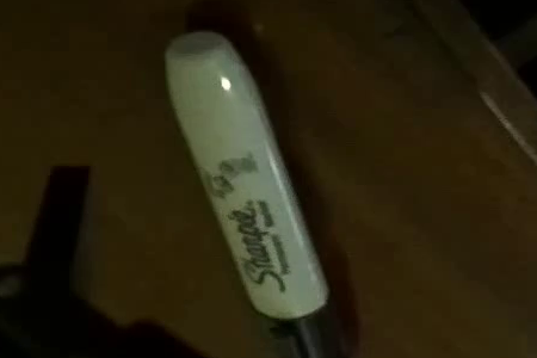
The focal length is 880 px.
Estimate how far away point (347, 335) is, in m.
0.246
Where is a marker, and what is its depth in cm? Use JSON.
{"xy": [215, 93], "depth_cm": 18.6}
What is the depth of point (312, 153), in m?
0.204
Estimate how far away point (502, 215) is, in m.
0.197
